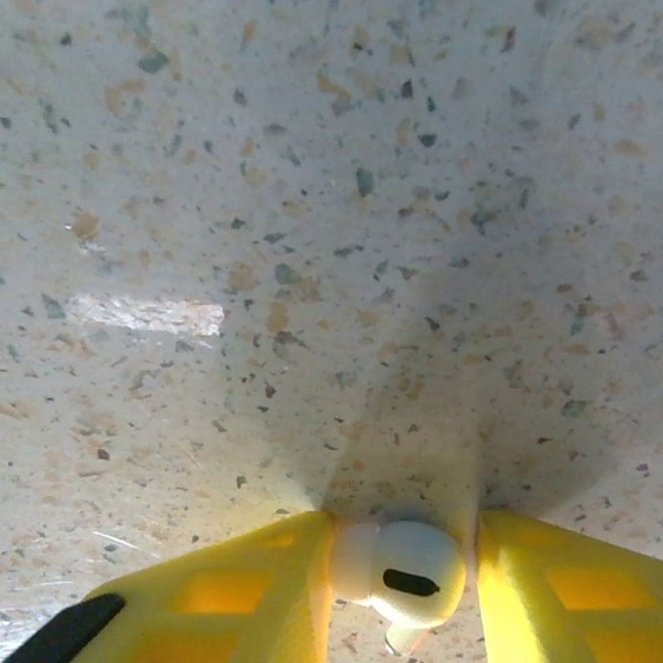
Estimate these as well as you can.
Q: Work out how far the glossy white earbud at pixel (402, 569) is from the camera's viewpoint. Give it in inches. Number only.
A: 3.3
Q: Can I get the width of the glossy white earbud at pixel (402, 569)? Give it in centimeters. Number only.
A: 2.1
